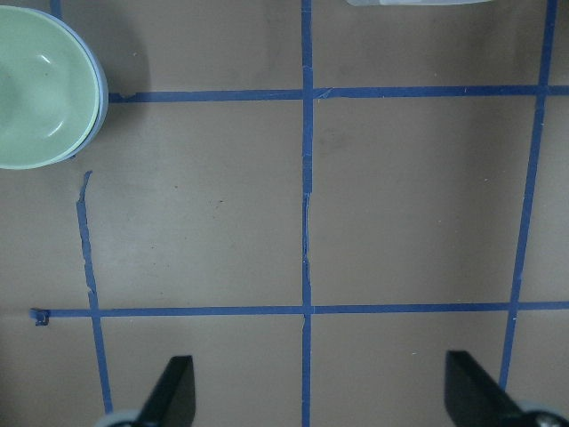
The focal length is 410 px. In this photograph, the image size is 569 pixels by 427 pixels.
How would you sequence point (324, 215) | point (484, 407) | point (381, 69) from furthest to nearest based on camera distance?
point (324, 215)
point (381, 69)
point (484, 407)

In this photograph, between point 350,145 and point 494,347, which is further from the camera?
point 494,347

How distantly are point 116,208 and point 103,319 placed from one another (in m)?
0.136

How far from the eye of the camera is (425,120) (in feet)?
1.400

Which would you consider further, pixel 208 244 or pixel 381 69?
pixel 208 244

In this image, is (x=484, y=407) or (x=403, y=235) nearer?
(x=484, y=407)

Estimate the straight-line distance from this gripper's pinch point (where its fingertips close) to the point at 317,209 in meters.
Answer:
0.298

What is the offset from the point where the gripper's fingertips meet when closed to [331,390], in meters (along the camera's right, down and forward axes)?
(0.043, 0.158, 0.345)

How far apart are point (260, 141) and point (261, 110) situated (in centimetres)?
3.2

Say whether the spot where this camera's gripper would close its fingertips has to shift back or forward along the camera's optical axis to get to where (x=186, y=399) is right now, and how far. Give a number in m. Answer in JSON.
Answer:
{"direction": "back", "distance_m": 0.026}

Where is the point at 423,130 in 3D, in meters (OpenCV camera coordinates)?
(0.142, -0.086, 0.429)

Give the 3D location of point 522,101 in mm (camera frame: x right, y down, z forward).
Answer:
(242, -114, 422)

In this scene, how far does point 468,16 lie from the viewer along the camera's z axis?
404 millimetres

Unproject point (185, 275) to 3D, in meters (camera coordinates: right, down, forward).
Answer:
(-0.115, 0.070, 0.470)

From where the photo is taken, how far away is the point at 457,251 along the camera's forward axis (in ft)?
1.514

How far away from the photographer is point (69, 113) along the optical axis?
41.3cm

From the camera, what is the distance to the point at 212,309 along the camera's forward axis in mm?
480

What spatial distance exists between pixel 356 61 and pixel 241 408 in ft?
1.394

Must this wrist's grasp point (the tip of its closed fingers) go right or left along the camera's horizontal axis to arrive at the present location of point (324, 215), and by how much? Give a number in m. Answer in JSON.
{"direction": "right", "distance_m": 0.030}

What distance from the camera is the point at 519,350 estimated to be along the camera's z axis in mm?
492

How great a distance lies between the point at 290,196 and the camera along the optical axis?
44.7cm

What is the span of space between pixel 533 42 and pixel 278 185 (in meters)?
0.293

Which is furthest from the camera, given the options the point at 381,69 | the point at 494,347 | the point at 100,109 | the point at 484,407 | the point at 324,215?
the point at 494,347

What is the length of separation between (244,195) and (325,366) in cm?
23.0

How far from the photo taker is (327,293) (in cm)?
47.5

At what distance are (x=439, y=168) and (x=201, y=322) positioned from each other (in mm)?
318

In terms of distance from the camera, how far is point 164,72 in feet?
1.372
